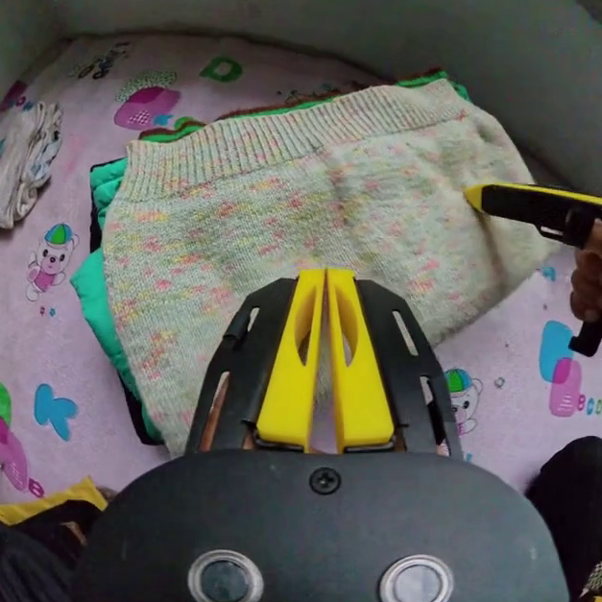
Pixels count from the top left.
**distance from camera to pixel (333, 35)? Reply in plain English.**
Maybe 36.3 cm.

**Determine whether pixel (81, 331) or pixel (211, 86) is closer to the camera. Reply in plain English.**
pixel (81, 331)

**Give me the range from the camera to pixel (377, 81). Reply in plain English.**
Maybe 42.1 cm.

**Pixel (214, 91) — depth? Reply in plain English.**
Looks like 38.1 cm.

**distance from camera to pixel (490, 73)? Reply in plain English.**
Estimated at 32.5 cm.

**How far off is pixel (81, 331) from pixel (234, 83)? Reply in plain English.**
Best guess: 48.4 cm.

